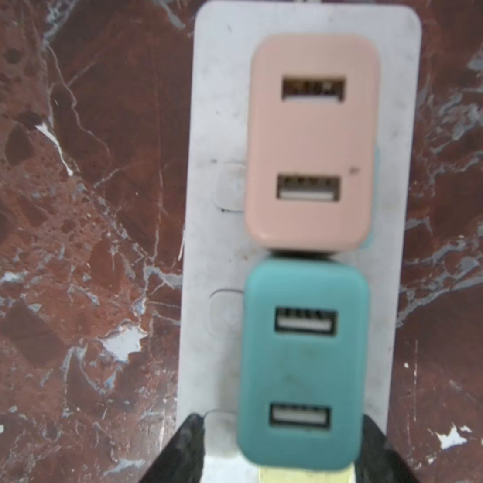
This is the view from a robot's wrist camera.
(1) Of the white power strip and the teal plug seen at (304, 363), is the white power strip the one that isn't nearer the camera?
Solution: yes
(2) Listing the white power strip and the pink plug seen at (313, 141) by position from left to right, someone accidentally reversed the order. Which ended up last, the white power strip or the pink plug seen at (313, 141)?
Solution: the white power strip
(3) Reading the photo as a north-up map, which of the white power strip or the teal plug seen at (304, 363) would you reach first when walking in from its northern edge?
Solution: the white power strip
(4) Sliding a ruler held flat across the picture from its top edge downward, which of the pink plug seen at (313, 141) or the teal plug seen at (304, 363) does the ruler reach first?
Solution: the pink plug
(5) Sweeping the white power strip closer to the teal plug seen at (304, 363): fingers go on which side of the white power strip, left or right, in the camera view?
Solution: left
(6) To make the white power strip as far from the camera as the teal plug seen at (304, 363), which way would the white power strip need to move, away from the camera or toward the camera?
Solution: toward the camera
